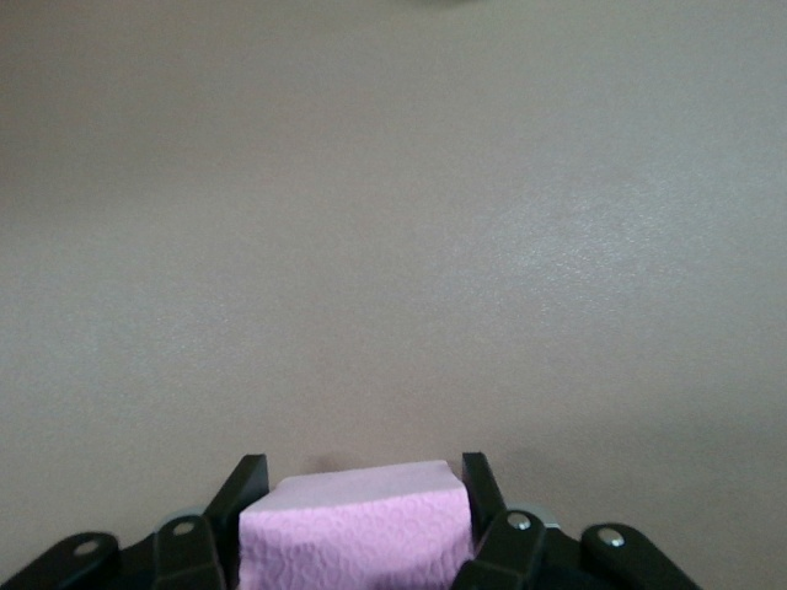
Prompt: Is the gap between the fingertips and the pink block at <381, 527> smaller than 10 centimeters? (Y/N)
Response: Y

